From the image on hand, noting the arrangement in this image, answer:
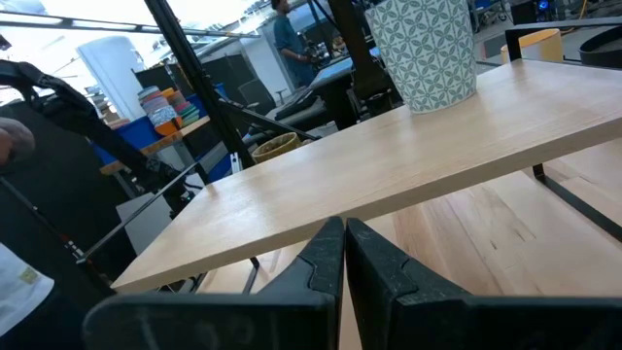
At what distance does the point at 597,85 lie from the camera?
0.223 meters

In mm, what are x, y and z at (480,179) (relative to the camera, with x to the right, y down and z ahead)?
(106, 1, 201)

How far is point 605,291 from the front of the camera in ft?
0.777

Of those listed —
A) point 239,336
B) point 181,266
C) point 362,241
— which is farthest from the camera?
point 181,266

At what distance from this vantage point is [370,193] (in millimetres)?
223

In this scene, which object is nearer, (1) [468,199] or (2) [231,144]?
(1) [468,199]

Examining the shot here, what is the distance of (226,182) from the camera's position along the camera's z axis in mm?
403

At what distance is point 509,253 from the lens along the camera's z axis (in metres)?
0.304

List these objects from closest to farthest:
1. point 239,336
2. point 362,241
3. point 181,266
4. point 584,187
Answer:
1. point 239,336
2. point 362,241
3. point 181,266
4. point 584,187

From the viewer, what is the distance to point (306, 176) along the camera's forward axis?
30.3 cm

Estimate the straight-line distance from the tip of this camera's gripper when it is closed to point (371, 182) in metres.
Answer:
0.133

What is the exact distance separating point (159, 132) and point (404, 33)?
8.307ft

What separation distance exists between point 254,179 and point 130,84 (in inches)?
160.23

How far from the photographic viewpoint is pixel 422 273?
66mm

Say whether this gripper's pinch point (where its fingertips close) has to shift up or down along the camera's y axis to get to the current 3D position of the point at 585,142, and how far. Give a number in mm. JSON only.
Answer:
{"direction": "up", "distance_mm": 39}

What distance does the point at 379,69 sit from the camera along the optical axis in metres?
0.675

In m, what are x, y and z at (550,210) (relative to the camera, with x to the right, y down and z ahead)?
(0.247, 0.035, 0.330)

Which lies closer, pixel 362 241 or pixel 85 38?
pixel 362 241

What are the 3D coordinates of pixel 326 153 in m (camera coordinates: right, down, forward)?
(0.012, -0.026, 0.340)

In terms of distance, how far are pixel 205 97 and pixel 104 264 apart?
2.740m

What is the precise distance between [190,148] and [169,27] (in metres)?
2.062

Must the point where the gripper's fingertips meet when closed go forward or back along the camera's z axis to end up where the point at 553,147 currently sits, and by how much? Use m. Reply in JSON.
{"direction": "forward", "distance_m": 0.081}

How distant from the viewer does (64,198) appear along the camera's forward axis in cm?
231.9

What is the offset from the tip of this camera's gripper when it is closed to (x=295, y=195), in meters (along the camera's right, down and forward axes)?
(-0.027, -0.002, 0.165)

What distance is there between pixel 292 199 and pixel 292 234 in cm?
4.6

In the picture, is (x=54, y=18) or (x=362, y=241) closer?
(x=362, y=241)

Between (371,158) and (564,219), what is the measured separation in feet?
0.687
